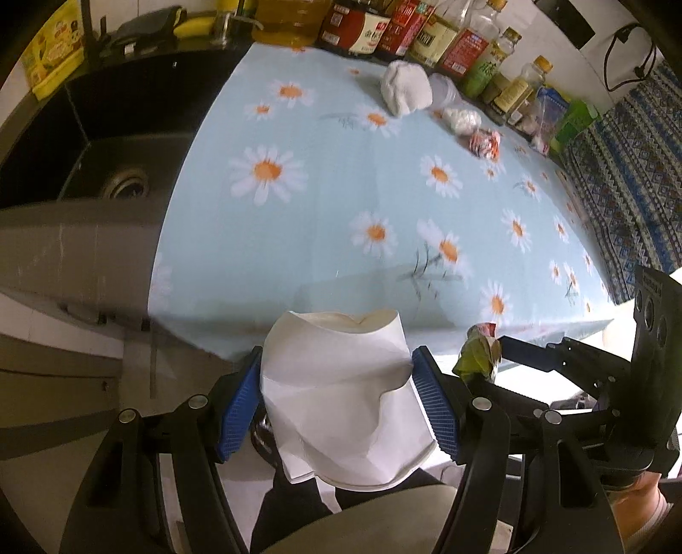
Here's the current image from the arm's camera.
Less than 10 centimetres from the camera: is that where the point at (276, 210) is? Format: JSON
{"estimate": false}
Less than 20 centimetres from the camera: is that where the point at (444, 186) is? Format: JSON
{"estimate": false}
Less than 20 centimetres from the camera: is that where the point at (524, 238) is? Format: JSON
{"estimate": false}
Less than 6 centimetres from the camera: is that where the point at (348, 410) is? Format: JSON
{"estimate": false}
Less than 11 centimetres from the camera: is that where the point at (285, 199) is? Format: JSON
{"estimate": false}
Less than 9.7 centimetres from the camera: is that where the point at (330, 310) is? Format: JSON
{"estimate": false}
